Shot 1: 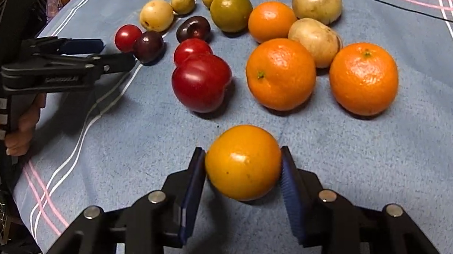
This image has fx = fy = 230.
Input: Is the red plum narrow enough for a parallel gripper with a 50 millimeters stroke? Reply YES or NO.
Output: YES
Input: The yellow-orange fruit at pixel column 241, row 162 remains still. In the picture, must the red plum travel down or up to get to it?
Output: down
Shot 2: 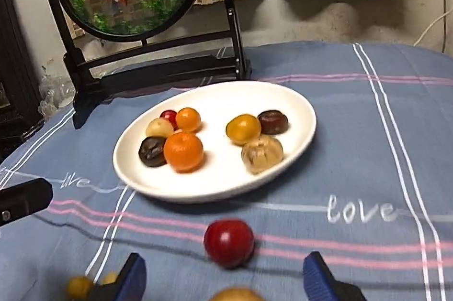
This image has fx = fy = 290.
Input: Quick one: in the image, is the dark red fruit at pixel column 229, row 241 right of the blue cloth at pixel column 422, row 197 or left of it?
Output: left
